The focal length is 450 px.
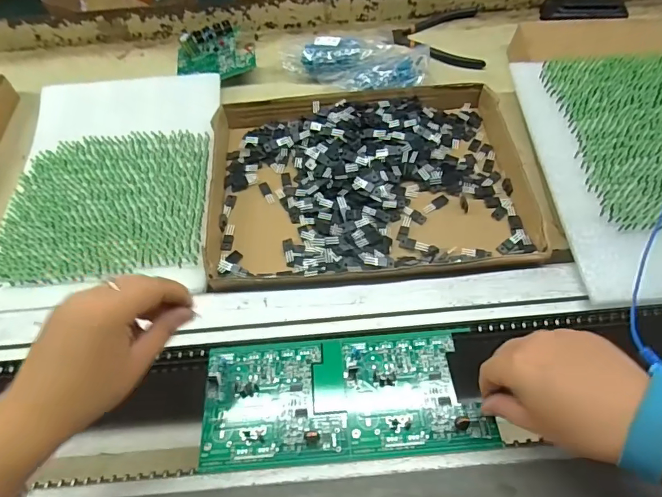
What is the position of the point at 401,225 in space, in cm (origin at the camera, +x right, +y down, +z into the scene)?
(7.1, -2.3, 45.0)

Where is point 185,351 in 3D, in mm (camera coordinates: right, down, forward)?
(-125, 88, 385)

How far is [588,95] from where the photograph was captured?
18.98 inches

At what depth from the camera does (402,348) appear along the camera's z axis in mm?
374

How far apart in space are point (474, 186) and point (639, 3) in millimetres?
460

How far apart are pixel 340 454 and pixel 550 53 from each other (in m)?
0.511

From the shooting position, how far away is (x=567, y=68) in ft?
1.640

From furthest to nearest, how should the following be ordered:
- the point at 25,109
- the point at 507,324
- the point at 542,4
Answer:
the point at 542,4 → the point at 25,109 → the point at 507,324

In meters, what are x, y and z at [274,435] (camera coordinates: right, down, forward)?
(-0.042, 0.140, 0.337)

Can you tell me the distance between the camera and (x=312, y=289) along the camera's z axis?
0.401 m

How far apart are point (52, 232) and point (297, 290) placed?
0.865 feet

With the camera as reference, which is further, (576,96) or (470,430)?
(576,96)

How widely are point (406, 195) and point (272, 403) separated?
24.7 cm

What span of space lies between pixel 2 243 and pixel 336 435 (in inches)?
14.95

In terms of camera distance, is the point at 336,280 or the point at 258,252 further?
the point at 258,252

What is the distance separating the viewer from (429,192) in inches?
18.59

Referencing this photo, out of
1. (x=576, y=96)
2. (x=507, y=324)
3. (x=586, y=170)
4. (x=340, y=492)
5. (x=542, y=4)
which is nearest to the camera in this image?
(x=340, y=492)

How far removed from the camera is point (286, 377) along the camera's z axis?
362 mm

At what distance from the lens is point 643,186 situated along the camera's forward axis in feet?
1.368

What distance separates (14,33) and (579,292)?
774 millimetres

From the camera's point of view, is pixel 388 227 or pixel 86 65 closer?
pixel 388 227

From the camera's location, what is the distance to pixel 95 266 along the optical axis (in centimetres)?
43.2

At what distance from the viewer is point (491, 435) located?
331 mm
